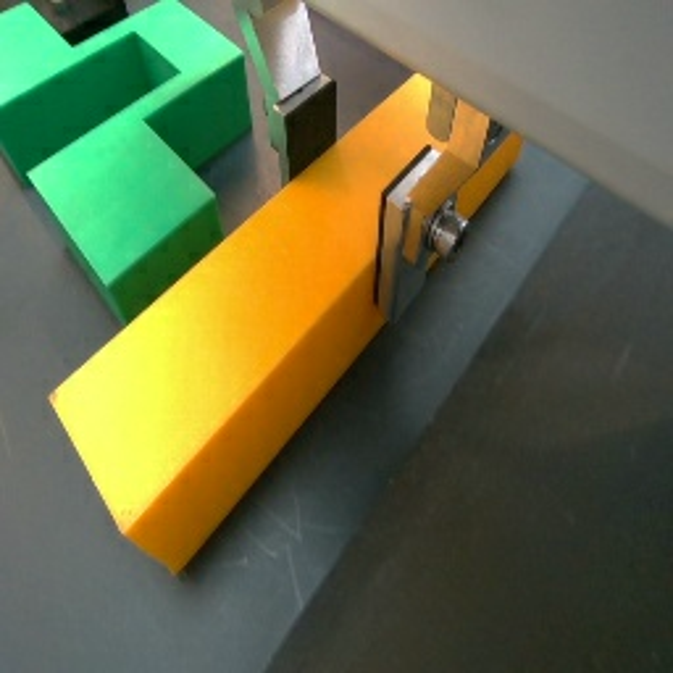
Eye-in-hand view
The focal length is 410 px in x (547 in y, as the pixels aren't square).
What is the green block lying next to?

A long yellow-orange block

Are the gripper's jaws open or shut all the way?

Open, around a block

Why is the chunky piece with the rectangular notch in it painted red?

It isn't red; the notched piece is green.

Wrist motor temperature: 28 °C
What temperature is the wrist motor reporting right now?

The wrist motor is reporting 28 °C.

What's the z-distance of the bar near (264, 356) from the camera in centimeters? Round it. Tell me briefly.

11cm or so.

